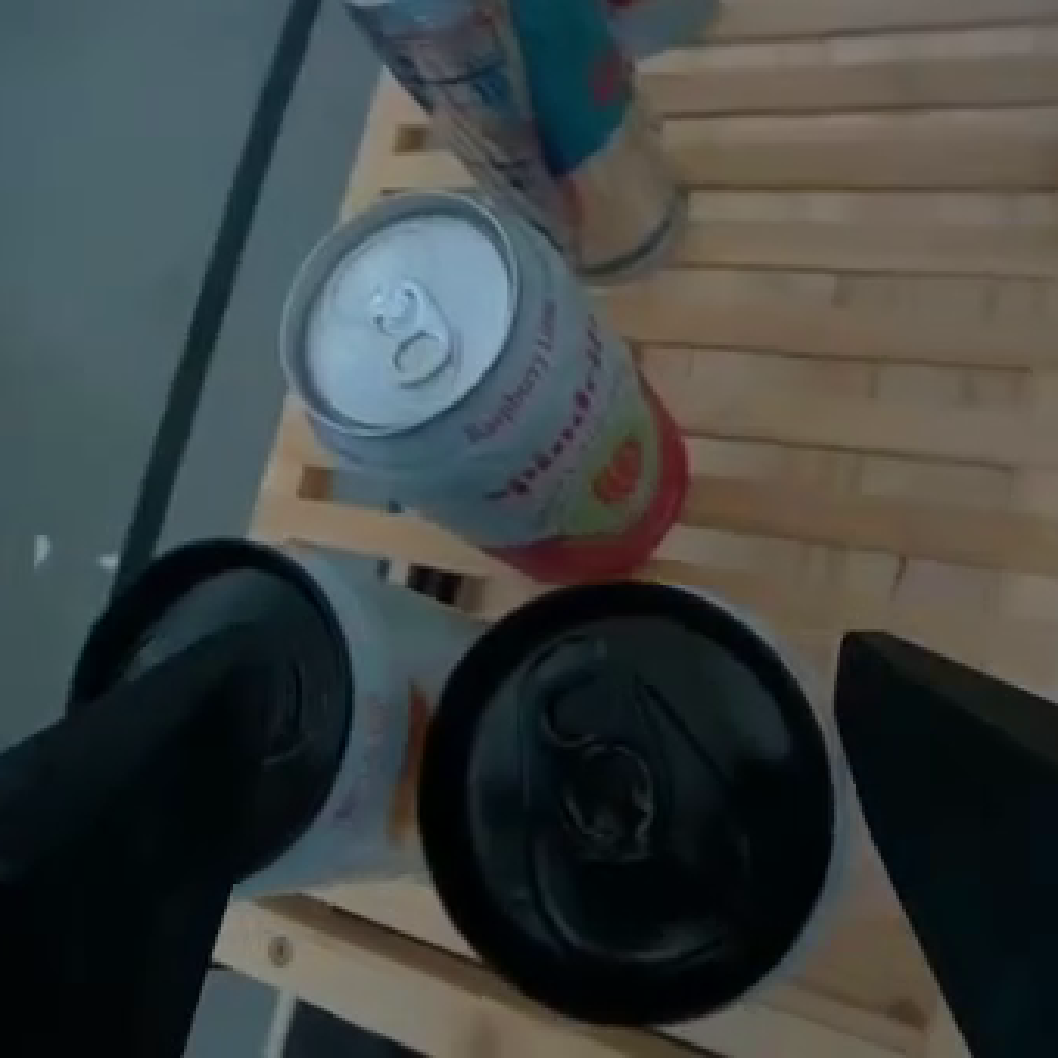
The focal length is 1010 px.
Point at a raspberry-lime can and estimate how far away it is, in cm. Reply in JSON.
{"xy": [465, 378], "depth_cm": 18.9}
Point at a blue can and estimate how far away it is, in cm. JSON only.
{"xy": [477, 10], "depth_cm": 20.6}
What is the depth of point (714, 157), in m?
0.308
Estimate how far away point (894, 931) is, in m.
0.233
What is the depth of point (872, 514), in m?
0.265
